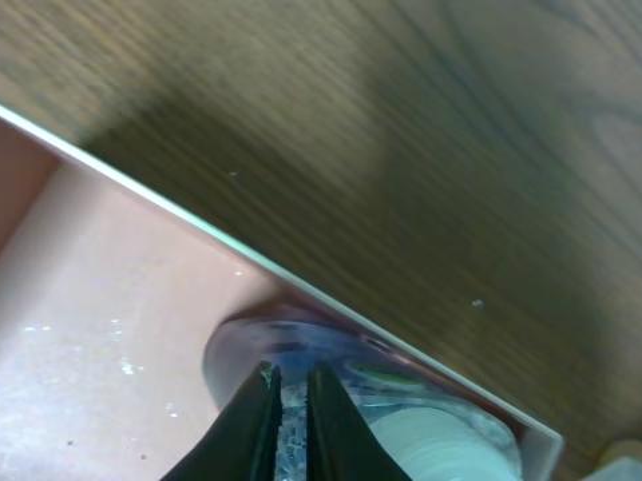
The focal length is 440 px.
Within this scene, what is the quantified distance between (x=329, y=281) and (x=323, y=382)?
0.426 ft

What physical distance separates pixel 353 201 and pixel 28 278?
0.489ft

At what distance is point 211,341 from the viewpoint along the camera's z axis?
7.63 inches

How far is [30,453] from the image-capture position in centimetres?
17.2

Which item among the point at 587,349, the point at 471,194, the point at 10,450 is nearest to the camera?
the point at 10,450

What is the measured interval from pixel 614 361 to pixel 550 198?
4.08 inches

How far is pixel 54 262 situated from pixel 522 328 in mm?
236

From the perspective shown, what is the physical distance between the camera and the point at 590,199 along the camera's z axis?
25.9 centimetres

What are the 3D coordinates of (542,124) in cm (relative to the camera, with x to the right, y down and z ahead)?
(12.3, -6.5, 25.0)

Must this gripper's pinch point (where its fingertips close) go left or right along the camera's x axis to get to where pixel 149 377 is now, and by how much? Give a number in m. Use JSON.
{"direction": "left", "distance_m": 0.069}

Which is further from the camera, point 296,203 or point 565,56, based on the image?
point 565,56

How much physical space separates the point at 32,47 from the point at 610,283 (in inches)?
12.66

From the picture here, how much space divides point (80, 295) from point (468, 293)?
189 mm

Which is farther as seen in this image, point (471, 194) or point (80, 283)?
point (471, 194)

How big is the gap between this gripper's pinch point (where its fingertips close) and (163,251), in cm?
11.7

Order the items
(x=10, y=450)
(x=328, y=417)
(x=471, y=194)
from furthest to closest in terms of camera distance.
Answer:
(x=471, y=194)
(x=10, y=450)
(x=328, y=417)

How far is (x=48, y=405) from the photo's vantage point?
0.174m

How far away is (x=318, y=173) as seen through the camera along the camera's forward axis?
0.211 m

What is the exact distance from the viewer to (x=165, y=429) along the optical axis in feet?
0.617

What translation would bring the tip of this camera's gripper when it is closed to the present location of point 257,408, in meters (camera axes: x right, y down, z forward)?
(-0.004, -0.006, -0.021)

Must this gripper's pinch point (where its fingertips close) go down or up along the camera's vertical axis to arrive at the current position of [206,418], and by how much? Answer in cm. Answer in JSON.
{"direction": "down", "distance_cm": 4.7}

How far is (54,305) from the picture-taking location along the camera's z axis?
6.88 inches

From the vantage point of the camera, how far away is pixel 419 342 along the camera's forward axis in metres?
0.226

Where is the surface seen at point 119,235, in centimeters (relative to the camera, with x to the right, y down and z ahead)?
(-8.8, -0.2, 18.3)

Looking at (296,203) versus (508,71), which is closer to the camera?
(296,203)

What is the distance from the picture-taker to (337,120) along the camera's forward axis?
21.4 centimetres

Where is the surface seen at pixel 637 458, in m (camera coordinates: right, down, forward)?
(0.181, 0.125, 0.261)
